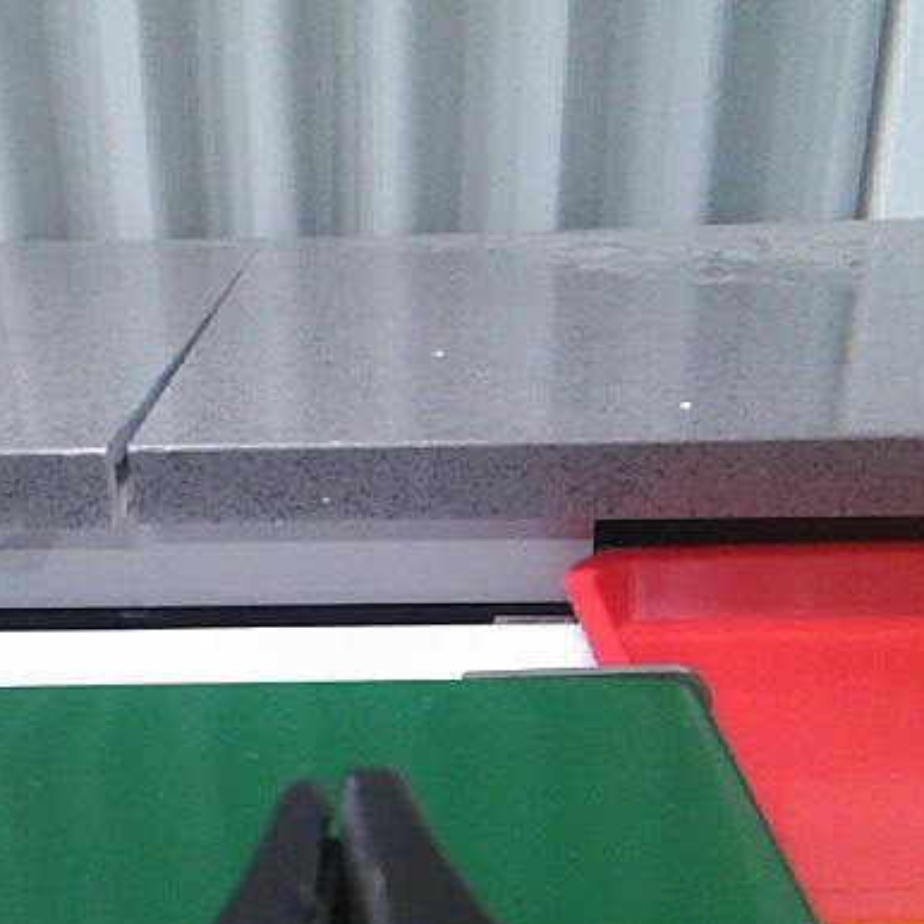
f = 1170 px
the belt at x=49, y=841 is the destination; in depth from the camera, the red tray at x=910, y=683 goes closer
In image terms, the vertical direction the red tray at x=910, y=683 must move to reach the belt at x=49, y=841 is down.
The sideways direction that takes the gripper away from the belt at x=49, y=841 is right.
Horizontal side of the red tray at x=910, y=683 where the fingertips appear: left
